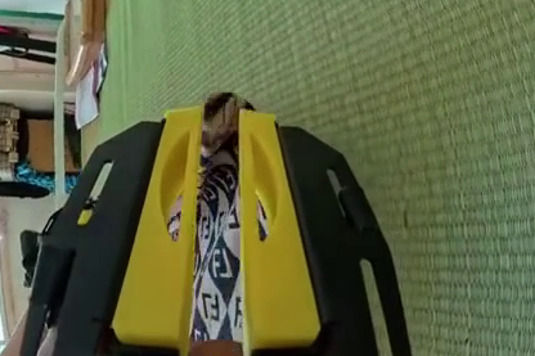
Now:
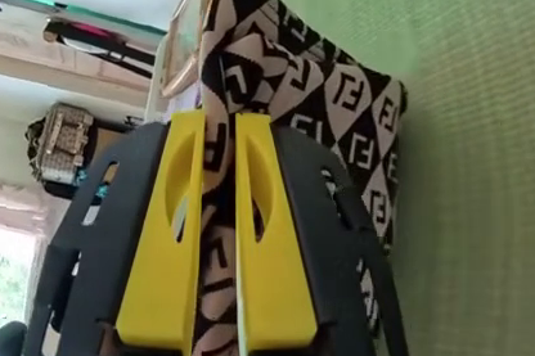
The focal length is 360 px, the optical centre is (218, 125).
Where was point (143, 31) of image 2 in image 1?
[42, 19]
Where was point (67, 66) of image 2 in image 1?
out of view
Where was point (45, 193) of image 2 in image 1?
out of view
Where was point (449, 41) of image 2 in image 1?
[270, 19]
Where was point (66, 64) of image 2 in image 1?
out of view
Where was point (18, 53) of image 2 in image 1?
out of view
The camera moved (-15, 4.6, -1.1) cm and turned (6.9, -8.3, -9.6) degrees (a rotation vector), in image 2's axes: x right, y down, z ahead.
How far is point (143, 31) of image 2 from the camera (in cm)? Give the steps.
In image 1: (42, 19)
Lens distortion: too large to triangulate
Depth ~ 175.2 cm
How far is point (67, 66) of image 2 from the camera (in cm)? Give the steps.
In image 1: out of view, so can't triangulate
Depth ~ 245.7 cm
